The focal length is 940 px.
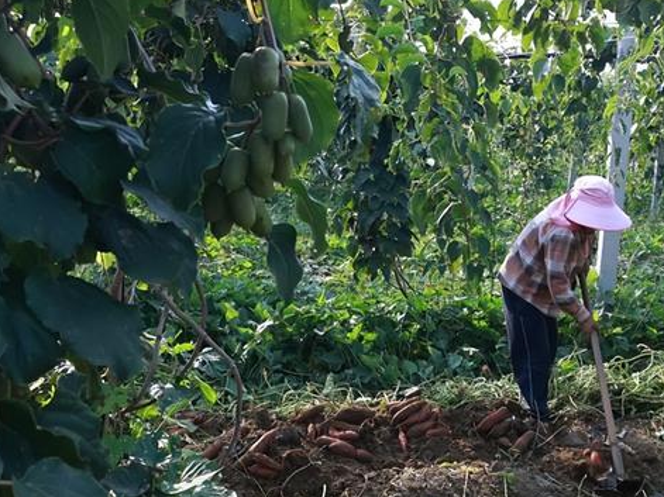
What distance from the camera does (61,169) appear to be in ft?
3.57

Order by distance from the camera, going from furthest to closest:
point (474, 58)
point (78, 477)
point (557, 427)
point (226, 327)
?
1. point (226, 327)
2. point (557, 427)
3. point (474, 58)
4. point (78, 477)

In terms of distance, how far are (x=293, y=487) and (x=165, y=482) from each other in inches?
52.3

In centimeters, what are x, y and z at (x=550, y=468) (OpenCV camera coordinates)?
(91, 92, 388)

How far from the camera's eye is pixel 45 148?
115 centimetres

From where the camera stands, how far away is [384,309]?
5.57 metres

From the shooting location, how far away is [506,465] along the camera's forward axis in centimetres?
389

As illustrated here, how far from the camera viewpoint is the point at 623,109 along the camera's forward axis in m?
5.64

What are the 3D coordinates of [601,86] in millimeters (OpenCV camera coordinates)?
(2204, -1328, 7593)

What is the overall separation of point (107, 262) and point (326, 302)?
3.72 metres

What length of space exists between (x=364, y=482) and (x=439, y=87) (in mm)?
1608

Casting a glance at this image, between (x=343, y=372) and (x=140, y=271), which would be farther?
(x=343, y=372)

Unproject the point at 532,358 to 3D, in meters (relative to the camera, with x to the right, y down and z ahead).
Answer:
(0.95, 0.52, 4.40)

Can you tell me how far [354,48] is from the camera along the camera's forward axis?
9.66 feet

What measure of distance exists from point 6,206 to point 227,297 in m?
4.82

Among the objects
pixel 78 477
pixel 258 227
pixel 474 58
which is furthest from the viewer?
pixel 474 58

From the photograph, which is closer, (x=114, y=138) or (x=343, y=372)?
(x=114, y=138)

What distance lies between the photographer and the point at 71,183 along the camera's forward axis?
44.7 inches

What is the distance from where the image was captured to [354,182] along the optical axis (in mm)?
5007

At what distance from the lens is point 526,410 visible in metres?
4.43

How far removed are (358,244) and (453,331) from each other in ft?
2.71

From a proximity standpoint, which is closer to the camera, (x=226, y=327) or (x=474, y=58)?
(x=474, y=58)

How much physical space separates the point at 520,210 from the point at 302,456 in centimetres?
696
